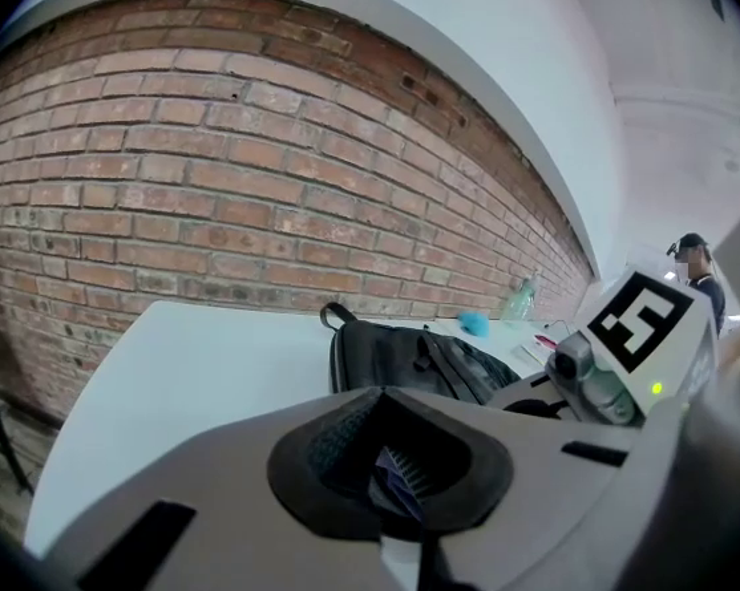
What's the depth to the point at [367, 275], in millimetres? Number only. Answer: 519
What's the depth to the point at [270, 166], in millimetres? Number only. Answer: 334
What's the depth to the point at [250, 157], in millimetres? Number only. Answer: 311
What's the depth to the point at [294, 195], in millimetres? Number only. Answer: 376
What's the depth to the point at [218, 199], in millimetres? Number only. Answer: 320
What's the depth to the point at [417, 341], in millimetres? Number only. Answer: 296
